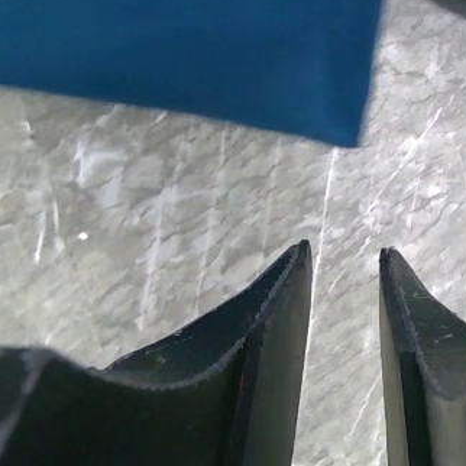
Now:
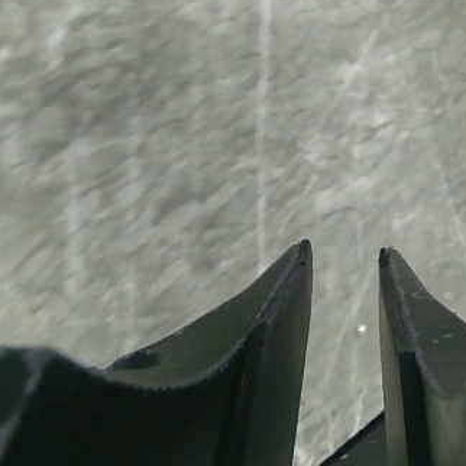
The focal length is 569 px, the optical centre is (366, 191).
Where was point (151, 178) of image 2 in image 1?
[226, 229]
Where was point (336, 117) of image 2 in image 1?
[395, 186]
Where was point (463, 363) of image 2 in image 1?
on the gripper
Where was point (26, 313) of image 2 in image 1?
[98, 344]
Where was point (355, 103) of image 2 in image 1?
[414, 174]
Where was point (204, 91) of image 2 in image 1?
[284, 152]
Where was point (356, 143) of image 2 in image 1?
[410, 212]
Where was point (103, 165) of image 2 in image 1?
[186, 213]
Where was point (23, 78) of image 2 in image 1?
[132, 128]
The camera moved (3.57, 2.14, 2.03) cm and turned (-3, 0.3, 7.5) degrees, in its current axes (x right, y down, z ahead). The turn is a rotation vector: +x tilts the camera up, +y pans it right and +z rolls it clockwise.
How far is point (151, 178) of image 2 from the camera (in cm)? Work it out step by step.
Same point in image 1: (226, 229)
Lens distortion: small
Without the rotation = (226, 229) rotated by (3, -0.3, -7.5) degrees = (227, 217)
Shift in x = 227 − 151 = 76 px
Pixels from centre = 227 − 366 = -139 px
Depth = (focal length × move right − pixels from centre × move ahead) ÷ shift = (569 × 3.57 − (-139) × 2.03) ÷ 76 = (2031.33 − (-282.17)) ÷ 76 = 2313.5 ÷ 76 = 30.4 cm
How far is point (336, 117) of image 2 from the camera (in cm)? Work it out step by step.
Same point in image 1: (395, 186)
Lens distortion: small
Without the rotation = (395, 186) rotated by (3, -0.3, -7.5) degrees = (389, 153)
Shift in x = 389 − 336 = 53 px
Pixels from centre = 389 − 366 = 23 px
Depth = (focal length × move right − pixels from centre × move ahead) ÷ shift = (569 × 3.57 − 23 × 2.03) ÷ 53 = (2031.33 − 46.69) ÷ 53 = 1984.64 ÷ 53 = 37.4 cm
